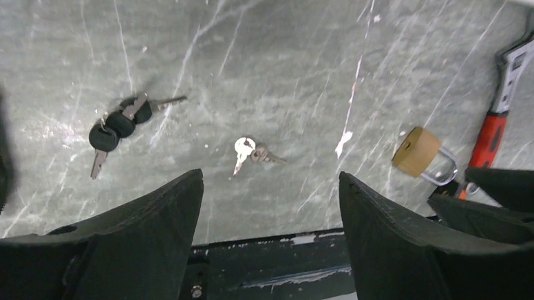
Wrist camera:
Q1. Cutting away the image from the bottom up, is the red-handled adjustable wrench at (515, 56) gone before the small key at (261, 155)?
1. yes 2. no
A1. 2.

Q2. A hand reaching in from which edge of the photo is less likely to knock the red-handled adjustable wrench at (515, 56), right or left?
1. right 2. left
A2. 2.

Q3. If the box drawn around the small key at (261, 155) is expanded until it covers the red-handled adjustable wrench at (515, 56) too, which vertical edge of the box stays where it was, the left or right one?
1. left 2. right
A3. 1.

